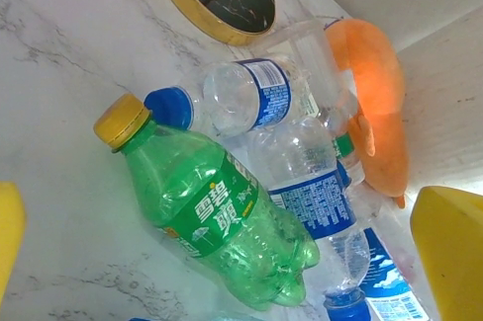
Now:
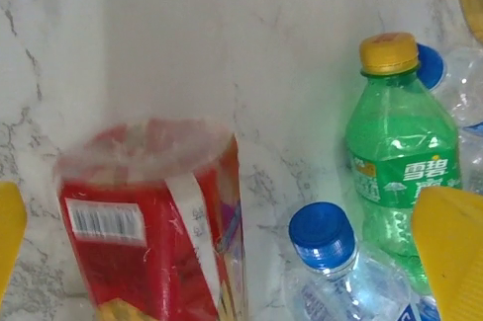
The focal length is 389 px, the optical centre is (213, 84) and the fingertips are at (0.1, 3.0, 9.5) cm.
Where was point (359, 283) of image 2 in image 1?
out of view
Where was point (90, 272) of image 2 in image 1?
out of view
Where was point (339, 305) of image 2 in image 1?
out of view
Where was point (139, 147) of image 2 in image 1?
out of view
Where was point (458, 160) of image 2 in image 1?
[237, 171]
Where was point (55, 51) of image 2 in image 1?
out of view
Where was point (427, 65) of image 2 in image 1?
[169, 105]
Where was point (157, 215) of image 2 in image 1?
out of view
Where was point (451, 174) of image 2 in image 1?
[235, 189]
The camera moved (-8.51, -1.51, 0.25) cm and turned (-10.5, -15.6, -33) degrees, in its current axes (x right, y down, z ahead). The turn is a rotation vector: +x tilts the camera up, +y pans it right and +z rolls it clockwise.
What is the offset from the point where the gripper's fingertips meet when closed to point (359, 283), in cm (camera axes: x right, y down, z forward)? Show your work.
In image 1: out of view, so can't triangulate
Depth ≈ 20.7 cm
Right of the camera ≈ 7.9 cm
Down from the camera ≈ 10.8 cm
Offset = (right, down, depth) - fingertips = (7.9, 10.8, 20.7) - (0.1, 3.0, 9.5) = (7.8, 7.8, 11.2) cm
Between the fingers? no
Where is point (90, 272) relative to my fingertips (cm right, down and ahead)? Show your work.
In image 1: out of view, so can't triangulate
Depth ≈ 12.2 cm
Right of the camera = (x - centre x) × depth / focal length = (90 - 213) × 12.2 / 389 = -3.9 cm
Down from the camera = (y - centre y) × depth / focal length = (272 - 84) × 12.2 / 389 = 5.9 cm
Offset = (right, down, depth) - fingertips = (-3.9, 5.9, 12.2) - (0.1, 3.0, 9.5) = (-4.0, 2.9, 2.7) cm
Between the fingers? no
